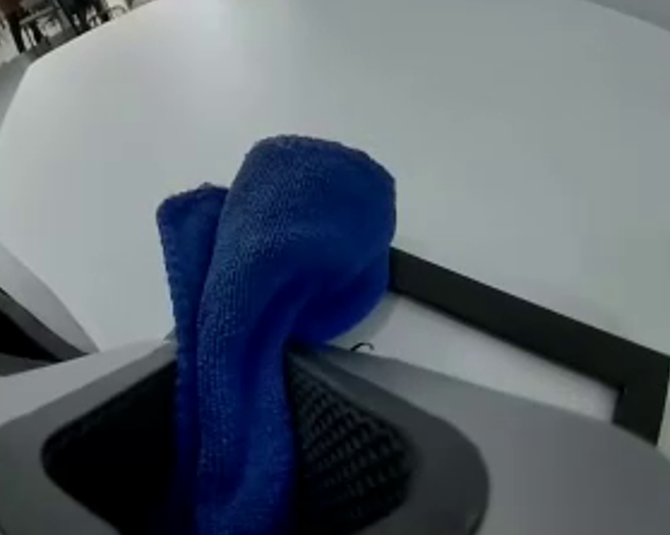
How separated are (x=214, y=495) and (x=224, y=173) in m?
0.150

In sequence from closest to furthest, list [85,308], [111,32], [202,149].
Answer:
1. [85,308]
2. [202,149]
3. [111,32]

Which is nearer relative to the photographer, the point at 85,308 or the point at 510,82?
the point at 85,308

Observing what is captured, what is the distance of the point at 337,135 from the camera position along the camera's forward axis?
7.71 inches

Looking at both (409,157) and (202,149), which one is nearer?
(409,157)

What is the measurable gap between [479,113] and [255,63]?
0.180 m

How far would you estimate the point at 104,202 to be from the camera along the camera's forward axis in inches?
7.24

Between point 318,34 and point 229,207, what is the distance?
25.8cm

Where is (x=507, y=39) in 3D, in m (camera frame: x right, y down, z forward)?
(0.143, -0.162, 0.242)

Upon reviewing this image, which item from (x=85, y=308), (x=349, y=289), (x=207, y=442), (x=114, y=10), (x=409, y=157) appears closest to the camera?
(x=207, y=442)

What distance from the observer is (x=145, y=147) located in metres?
0.211

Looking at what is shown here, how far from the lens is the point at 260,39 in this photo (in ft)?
0.958

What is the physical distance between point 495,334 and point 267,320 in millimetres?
73

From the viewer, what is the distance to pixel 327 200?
0.350ft

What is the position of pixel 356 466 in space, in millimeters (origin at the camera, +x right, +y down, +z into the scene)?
(6, 45, 83)

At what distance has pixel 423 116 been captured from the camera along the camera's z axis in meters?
0.198

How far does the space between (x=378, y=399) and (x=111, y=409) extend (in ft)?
0.184

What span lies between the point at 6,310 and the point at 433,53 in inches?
11.31

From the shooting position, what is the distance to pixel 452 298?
0.127 meters

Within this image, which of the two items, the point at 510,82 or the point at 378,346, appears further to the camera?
the point at 510,82

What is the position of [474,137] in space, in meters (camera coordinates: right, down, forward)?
(0.075, -0.063, 0.183)

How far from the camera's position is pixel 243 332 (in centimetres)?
9.5

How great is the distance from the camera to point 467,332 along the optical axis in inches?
4.87
